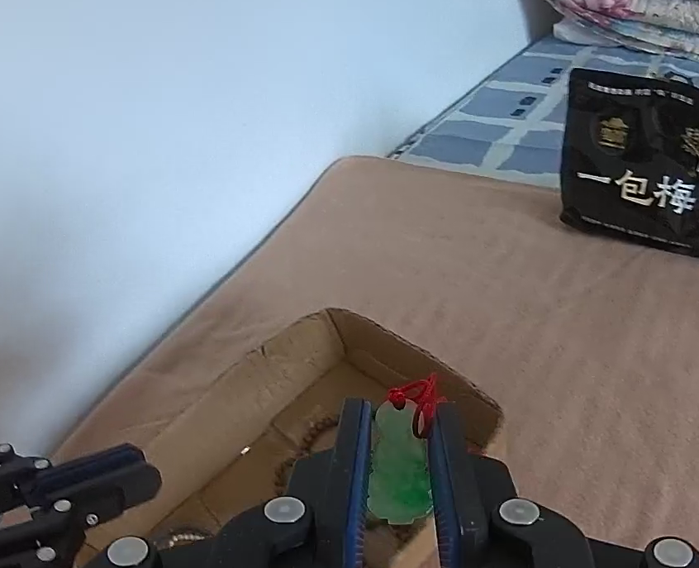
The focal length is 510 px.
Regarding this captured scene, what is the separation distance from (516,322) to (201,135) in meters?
0.354

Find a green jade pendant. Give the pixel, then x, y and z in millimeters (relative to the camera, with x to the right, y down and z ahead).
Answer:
(401, 470), at (12, 45, 117)

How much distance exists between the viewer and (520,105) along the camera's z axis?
74.8cm

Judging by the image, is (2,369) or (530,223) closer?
(2,369)

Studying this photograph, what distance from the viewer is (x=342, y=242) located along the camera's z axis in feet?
1.759

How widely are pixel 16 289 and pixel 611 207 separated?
54.0cm

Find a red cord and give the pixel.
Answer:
(418,396)

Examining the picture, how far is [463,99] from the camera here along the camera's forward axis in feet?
2.744

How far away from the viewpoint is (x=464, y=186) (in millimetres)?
555

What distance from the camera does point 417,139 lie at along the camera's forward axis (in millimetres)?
721

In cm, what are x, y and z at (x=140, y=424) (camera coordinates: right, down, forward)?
(-18.8, 12.4, 41.4)

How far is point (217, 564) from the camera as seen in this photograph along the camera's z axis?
0.221 feet

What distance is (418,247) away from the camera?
0.502 meters

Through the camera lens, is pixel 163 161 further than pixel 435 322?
Yes

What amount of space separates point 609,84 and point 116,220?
0.467 meters

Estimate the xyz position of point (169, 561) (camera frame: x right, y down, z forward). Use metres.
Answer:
(-0.031, 0.046, 0.072)

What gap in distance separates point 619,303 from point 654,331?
4.3cm

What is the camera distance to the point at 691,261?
0.390m

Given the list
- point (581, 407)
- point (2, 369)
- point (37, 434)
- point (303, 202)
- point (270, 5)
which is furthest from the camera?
point (303, 202)
